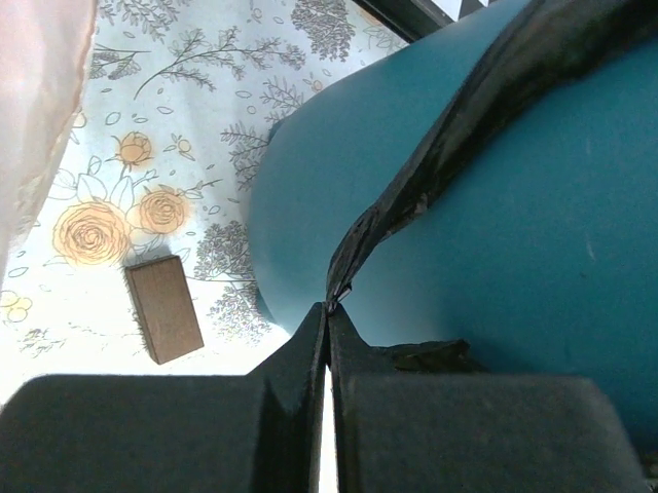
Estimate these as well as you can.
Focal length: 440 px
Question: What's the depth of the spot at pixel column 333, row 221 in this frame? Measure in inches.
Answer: 7.0 in

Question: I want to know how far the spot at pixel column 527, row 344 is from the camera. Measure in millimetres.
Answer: 107 mm

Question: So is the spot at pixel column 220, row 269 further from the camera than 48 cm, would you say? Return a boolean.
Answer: false

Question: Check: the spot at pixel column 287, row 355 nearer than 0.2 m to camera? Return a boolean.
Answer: true

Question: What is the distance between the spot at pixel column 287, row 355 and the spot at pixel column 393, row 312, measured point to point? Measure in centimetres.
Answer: 6.0 cm

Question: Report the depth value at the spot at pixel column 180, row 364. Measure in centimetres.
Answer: 28.1 cm

